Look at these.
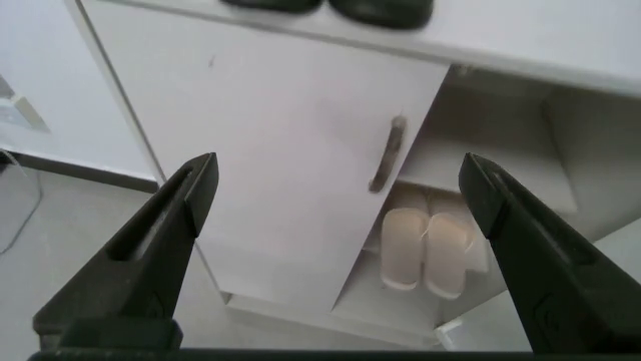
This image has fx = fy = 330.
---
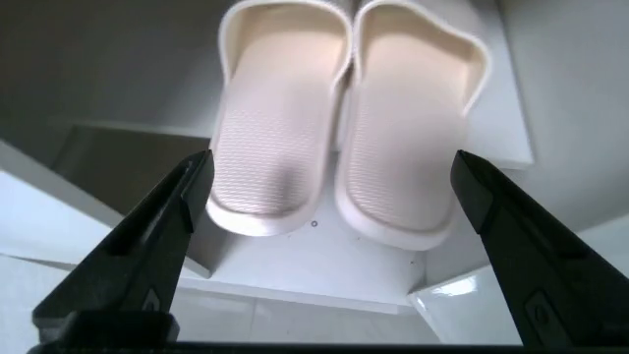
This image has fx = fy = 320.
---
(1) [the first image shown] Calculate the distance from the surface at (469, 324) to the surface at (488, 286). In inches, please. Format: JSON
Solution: {"result_in": 3.4}
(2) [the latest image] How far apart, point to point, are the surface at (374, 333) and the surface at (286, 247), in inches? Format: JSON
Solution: {"result_in": 6.5}
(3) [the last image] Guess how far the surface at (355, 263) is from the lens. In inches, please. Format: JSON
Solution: {"result_in": 12.7}
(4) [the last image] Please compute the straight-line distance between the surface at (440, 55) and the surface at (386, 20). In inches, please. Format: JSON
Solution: {"result_in": 1.3}
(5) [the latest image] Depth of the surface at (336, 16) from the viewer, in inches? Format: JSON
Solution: {"result_in": 6.5}
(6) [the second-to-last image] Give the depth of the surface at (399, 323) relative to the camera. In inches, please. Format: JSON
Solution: {"result_in": 24.3}
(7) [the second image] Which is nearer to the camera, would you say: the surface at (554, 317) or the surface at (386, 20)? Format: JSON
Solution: {"result": "surface at (554, 317)"}
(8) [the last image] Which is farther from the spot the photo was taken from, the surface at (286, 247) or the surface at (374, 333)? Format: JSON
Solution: {"result": "surface at (374, 333)"}
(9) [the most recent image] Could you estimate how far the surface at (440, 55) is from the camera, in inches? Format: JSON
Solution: {"result_in": 6.6}
